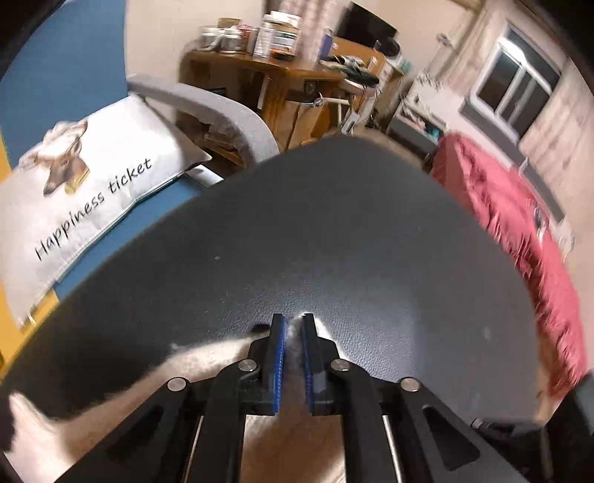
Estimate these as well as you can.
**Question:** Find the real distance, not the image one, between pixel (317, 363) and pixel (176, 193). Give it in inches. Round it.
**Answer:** 18

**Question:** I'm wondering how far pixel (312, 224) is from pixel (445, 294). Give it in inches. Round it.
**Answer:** 6

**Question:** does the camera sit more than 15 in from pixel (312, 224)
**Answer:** No.

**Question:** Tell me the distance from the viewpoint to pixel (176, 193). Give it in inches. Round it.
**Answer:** 16

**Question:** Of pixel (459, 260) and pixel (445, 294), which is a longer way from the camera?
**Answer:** pixel (459, 260)

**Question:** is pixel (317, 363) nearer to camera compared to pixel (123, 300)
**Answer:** Yes.

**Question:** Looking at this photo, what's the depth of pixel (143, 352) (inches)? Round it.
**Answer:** 4

